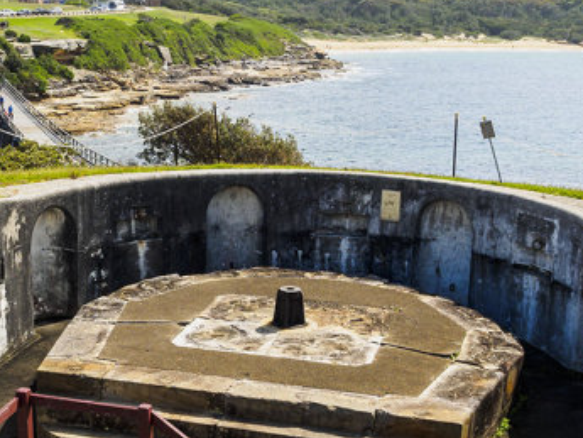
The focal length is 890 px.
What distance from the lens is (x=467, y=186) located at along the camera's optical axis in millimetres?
18591

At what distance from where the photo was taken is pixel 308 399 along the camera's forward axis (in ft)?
37.8

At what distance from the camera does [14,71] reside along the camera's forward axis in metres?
67.4

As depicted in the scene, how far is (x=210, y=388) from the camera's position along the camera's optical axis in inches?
466

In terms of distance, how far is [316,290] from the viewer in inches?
646

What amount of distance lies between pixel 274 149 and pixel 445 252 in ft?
46.0

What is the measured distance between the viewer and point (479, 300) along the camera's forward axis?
730 inches

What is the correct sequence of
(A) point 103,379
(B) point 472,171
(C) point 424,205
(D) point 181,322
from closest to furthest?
(A) point 103,379
(D) point 181,322
(C) point 424,205
(B) point 472,171

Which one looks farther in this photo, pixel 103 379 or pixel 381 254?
pixel 381 254

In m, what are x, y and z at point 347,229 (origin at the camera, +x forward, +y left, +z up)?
(19.69, -1.20, -0.24)

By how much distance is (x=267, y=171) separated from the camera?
19.7 metres

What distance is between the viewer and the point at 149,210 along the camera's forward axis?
61.1 ft

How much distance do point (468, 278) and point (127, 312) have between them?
7.50 metres

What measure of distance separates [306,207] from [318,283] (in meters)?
3.19

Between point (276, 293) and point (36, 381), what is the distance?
4564 millimetres

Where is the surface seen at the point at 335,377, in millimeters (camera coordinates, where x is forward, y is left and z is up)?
(12388, -605, -2225)

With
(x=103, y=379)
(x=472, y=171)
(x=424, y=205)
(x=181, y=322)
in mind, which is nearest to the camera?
(x=103, y=379)

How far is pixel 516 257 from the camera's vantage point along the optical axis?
1764 centimetres

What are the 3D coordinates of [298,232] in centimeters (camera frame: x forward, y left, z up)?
(1980, -13, -32)

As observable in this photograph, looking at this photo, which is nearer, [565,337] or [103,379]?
[103,379]

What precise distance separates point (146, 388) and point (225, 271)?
5845mm

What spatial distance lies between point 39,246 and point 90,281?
4.10ft

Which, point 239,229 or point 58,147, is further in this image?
point 58,147
